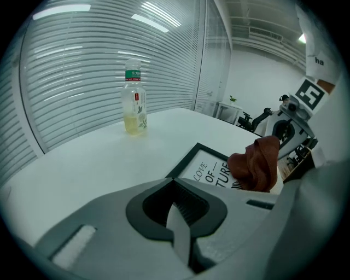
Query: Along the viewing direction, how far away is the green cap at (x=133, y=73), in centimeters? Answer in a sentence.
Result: The depth of the green cap at (x=133, y=73) is 15.7 centimeters.
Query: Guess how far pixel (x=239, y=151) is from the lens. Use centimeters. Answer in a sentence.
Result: The estimated depth of pixel (x=239, y=151) from the camera is 21.5 centimeters.
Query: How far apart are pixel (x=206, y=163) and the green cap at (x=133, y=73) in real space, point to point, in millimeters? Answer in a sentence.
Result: A straight line from pixel (x=206, y=163) to the green cap at (x=133, y=73) would be 271 millimeters long.
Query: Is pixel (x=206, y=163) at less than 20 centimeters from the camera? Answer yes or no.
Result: yes
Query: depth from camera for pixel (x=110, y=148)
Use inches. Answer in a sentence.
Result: From the lens, pixel (x=110, y=148) is about 6.9 inches away.
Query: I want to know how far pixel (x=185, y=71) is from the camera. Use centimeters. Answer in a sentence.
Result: The range from the camera to pixel (x=185, y=71) is 55.1 centimeters.
